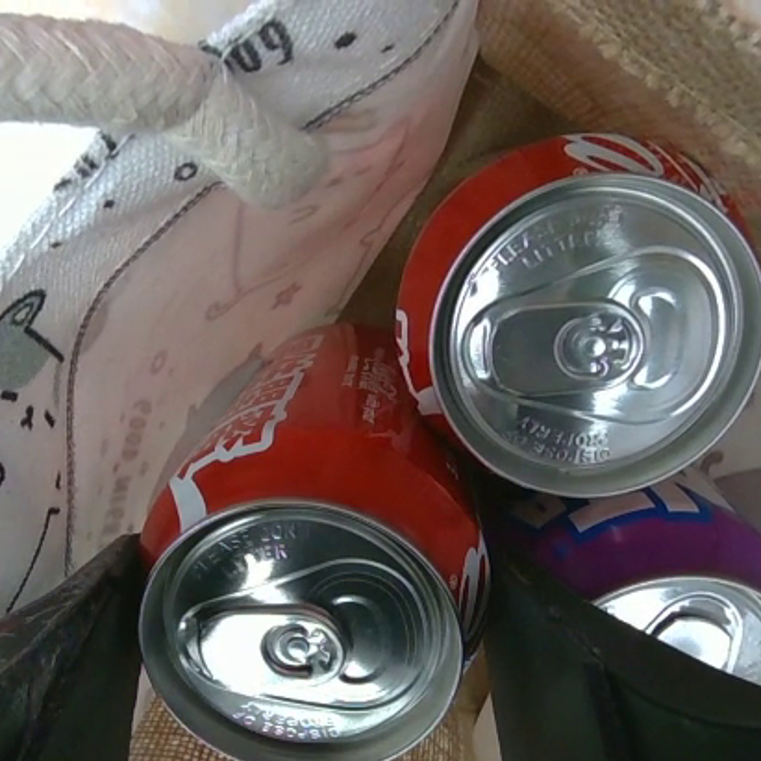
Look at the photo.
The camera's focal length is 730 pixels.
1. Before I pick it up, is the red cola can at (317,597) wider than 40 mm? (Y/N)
Y
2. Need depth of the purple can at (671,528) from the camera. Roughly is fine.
About 13 cm.
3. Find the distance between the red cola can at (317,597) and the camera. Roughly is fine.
Somewhere near 11 cm.
